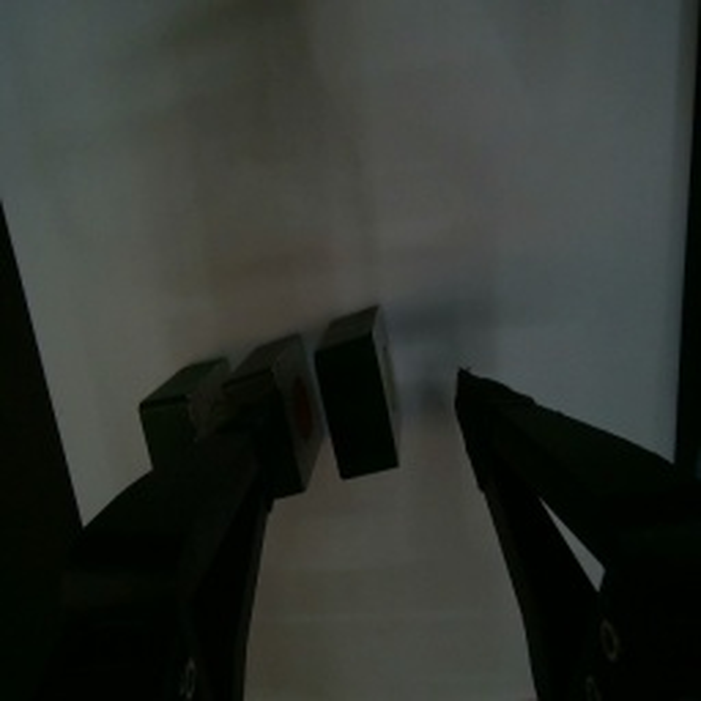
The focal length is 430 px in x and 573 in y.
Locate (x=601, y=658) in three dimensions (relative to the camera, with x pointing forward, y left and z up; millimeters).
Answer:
(78, -46, -43)

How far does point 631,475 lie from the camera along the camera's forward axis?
8.1 centimetres

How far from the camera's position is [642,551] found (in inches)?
2.79

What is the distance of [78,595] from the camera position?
0.228 ft

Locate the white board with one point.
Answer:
[412, 168]

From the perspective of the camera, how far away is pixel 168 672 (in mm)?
66

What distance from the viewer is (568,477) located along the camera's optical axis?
85 mm

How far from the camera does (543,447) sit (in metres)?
0.094

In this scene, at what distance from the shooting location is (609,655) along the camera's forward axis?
7.6cm

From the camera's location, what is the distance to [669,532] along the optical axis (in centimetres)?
7.1
